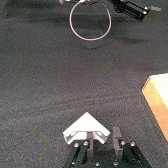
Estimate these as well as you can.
Please determine how far apart the angle iron @ [85, 127] and the point at [134, 6] are. Report lengths in millimetres. Answer: 210
Can you tell me whether the point at [165, 8] or the angle iron @ [85, 127] is closer to the camera? Answer: angle iron @ [85, 127]
Please identify which of the point at [36, 5] and the point at [41, 106] is nearest the camera. Answer: point at [41, 106]
